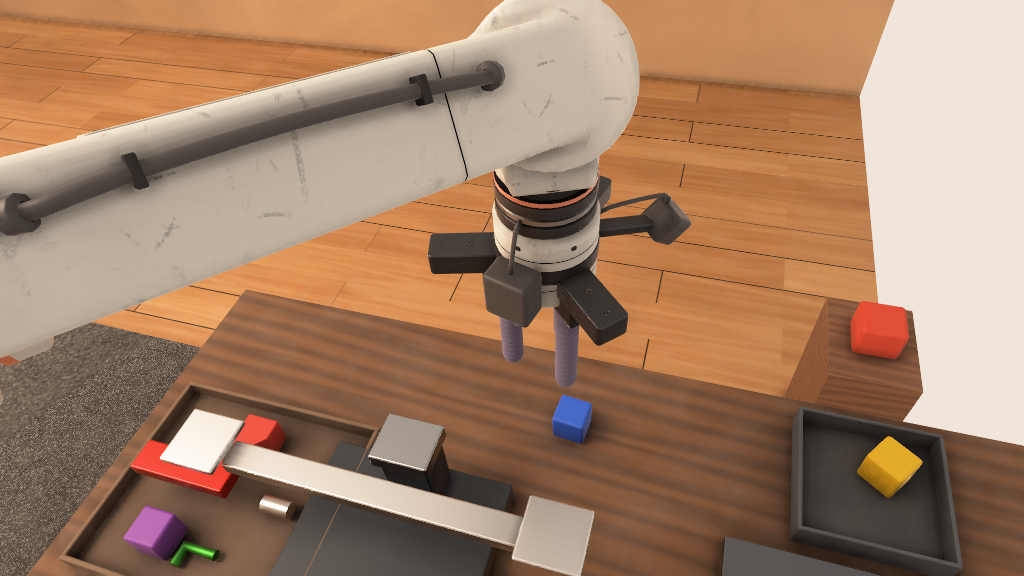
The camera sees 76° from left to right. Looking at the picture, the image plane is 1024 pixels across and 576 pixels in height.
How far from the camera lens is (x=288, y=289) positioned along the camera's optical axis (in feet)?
6.401

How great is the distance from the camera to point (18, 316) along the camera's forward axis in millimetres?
208

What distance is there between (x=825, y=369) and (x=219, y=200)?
124.8 centimetres

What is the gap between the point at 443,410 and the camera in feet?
2.271

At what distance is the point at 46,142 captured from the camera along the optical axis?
8.487 feet

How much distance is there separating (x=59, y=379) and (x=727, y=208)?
6.487ft

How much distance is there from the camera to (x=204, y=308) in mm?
1920

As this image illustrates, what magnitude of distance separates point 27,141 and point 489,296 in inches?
116.49

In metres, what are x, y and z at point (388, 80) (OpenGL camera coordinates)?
(-0.049, 0.083, -0.263)

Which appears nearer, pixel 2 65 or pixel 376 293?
pixel 376 293

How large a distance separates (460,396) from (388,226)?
4.880ft

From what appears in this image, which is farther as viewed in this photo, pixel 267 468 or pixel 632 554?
pixel 632 554

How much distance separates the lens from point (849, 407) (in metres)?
1.270

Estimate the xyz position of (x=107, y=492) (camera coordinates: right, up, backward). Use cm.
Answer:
(-40.2, -20.3, -65.2)

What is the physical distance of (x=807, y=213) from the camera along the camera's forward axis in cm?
203.2

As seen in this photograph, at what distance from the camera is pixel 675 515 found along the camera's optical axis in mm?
600

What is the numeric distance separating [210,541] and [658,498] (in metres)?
0.417

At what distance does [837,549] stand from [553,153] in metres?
0.456

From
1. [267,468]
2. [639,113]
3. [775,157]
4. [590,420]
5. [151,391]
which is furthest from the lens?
[639,113]

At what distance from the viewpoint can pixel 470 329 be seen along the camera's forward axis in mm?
1802

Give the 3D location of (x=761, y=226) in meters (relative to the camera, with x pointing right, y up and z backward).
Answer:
(0.762, 0.188, -2.006)

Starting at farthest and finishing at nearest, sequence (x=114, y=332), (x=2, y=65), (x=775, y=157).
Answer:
(x=2, y=65), (x=775, y=157), (x=114, y=332)

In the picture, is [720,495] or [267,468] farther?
[720,495]
